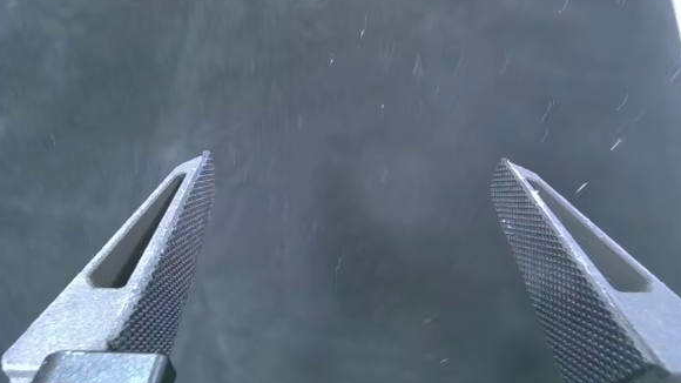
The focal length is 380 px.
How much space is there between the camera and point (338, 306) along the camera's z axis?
0.19 meters

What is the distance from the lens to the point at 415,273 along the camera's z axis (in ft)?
0.66

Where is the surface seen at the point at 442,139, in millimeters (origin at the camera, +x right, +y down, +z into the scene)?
(60, -31, 229)

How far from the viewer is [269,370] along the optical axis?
17.7 centimetres

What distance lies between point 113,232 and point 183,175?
0.342 ft

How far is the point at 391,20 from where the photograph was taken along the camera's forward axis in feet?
0.85

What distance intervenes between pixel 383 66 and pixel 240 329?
0.577 ft

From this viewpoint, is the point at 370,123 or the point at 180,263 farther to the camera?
the point at 370,123

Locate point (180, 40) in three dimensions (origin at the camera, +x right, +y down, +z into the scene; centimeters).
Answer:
(-10.1, -9.5, 23.4)

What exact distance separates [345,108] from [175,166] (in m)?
0.10

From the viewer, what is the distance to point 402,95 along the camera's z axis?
238 mm

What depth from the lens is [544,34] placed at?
26.7 centimetres

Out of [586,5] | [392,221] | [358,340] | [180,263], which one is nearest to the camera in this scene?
[180,263]

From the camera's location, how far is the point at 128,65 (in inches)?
8.82

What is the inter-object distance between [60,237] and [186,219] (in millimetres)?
129

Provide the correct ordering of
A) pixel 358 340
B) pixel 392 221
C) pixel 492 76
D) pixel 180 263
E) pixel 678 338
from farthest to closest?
pixel 492 76, pixel 392 221, pixel 358 340, pixel 180 263, pixel 678 338

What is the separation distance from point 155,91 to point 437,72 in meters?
0.17

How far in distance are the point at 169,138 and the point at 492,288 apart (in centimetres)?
19.3

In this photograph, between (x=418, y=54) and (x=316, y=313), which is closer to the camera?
(x=316, y=313)

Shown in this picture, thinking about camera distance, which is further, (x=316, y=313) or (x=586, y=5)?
(x=586, y=5)

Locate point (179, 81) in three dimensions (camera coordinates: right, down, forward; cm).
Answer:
(-9.7, -6.6, 22.4)

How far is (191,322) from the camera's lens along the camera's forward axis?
0.590 ft

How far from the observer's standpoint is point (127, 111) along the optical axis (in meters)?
0.21
